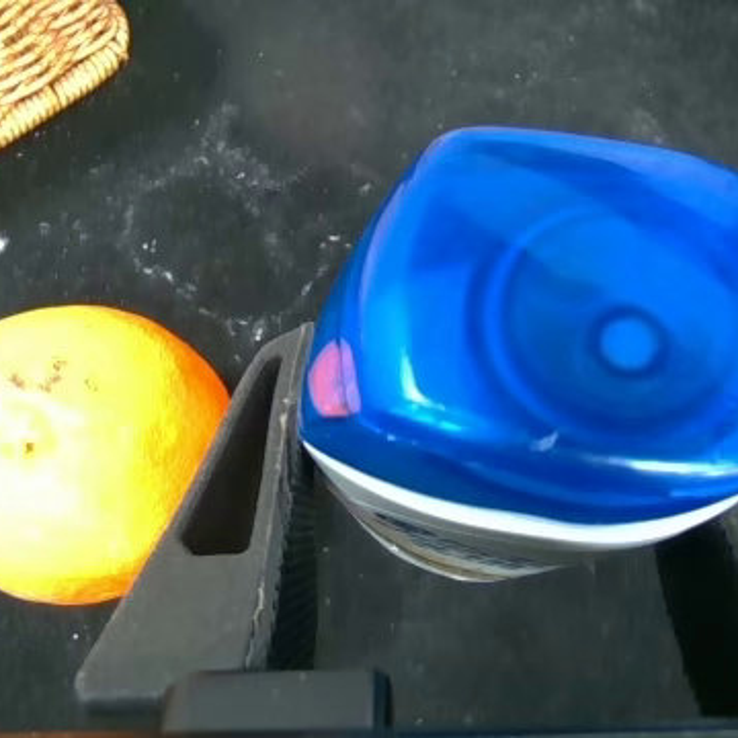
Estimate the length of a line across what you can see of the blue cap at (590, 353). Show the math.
Physical size ≈ 4.2 cm
Edges: (561, 520), (627, 144)
Size in pixels = √((627 - 561)² + (520 - 144)²) = 382 px
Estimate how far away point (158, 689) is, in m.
0.063
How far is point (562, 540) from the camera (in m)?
0.072
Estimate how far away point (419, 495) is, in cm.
7.1
